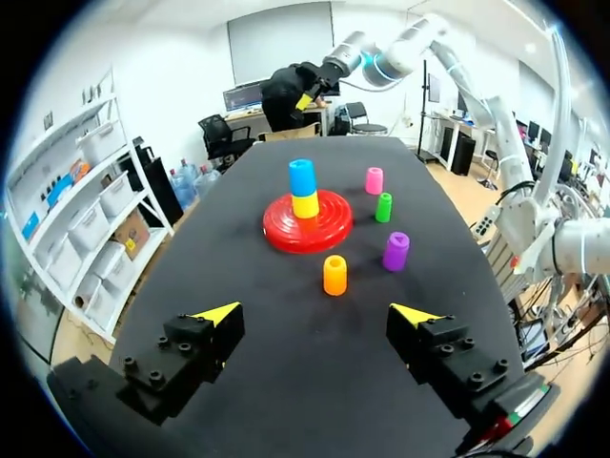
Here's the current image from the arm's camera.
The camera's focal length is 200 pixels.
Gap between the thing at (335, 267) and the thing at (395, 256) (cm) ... 7
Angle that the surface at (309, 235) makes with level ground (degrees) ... 5
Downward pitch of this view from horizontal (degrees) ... 40
